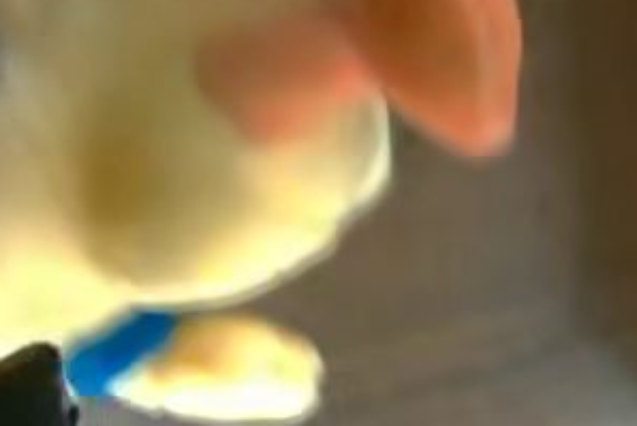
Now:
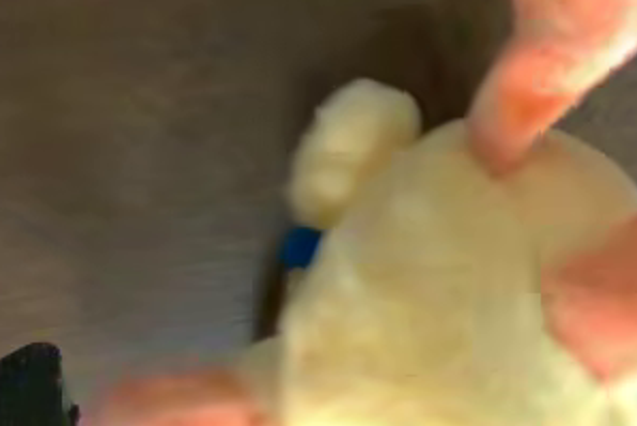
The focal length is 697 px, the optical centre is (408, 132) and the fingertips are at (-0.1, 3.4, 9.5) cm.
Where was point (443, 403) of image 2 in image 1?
[98, 161]
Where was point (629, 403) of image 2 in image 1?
[296, 169]
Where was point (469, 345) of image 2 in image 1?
[117, 103]
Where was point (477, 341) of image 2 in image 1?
[125, 99]
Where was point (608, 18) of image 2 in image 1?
out of view
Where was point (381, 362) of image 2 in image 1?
[42, 139]
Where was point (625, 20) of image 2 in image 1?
out of view
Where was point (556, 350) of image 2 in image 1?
[209, 112]
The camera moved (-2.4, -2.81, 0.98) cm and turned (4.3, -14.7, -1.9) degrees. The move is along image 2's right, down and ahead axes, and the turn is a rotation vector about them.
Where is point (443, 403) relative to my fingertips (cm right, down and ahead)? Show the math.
In image 1: (98, 161)
Lens distortion: small
Corrected for the turn = (98, 161) rotated by (-4.3, 14.7, 1.9) degrees = (292, 203)
Disparity in y = 203 − 403 = -200 px
Pixels from centre = 203 − 132 = 71 px
Depth = (focal length × move down − pixels from centre × move ahead) / disparity = (697 × (-2.81) − 71 × 0.98) / (-200) = (-1958.57 − 69.58) / (-200) = -2028.15 / (-200) = 10.1 cm
Right of the camera = (x − centre x) × depth / focal length = (443 − 408) × 10.1 / 697 = 0.5 cm
Down from the camera = (y − centre y) × depth / focal length = (403 − 132) × 10.1 / 697 = 3.9 cm
From the fingertips = (right, down, depth) − fingertips = (0.5, 3.9, 10.1) − (-0.1, 3.4, 9.5) = (0.6, 0.5, 0.6) cm
If I closed now, would that point be between the fingertips? yes
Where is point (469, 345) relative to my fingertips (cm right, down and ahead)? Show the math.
In image 1: (117, 103)
Lens distortion: small
Corrected for the turn = (117, 103) rotated by (-4.3, 14.7, 1.9) degrees = (311, 150)
Disparity in y = 150 − 345 = -195 px
Pixels from centre = 150 − 132 = 18 px
Depth = (focal length × move down − pixels from centre × move ahead) / disparity = (697 × (-2.81) − 18 × 0.98) / (-195) = (-1958.57 − 17.64) / (-195) = -1976.21 / (-195) = 10.1 cm
Right of the camera = (x − centre x) × depth / focal length = (469 − 408) × 10.1 / 697 = 0.9 cm
Down from the camera = (y − centre y) × depth / focal length = (345 − 132) × 10.1 / 697 = 3.1 cm
From the fingertips = (right, down, depth) − fingertips = (0.9, 3.1, 10.1) − (-0.1, 3.4, 9.5) = (1.0, -0.3, 0.6) cm
If I closed now, would that point be between the fingertips? maybe
